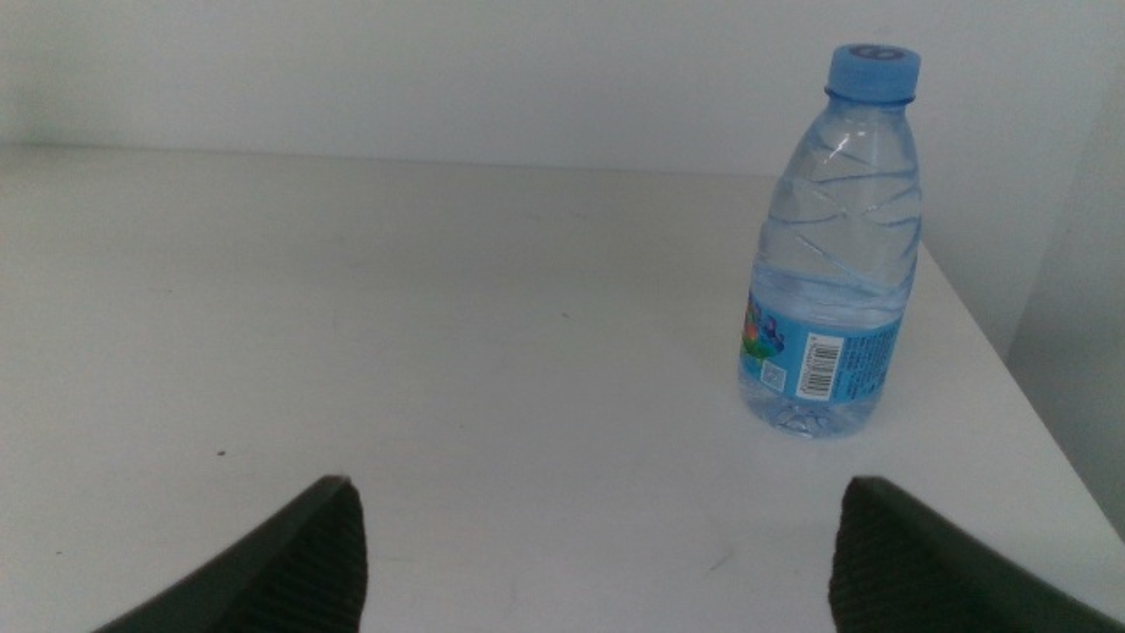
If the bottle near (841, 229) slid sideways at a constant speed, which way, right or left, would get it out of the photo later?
left
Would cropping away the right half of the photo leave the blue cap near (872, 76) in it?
no
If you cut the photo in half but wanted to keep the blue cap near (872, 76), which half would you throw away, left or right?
left
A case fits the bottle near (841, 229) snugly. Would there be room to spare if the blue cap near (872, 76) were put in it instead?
yes
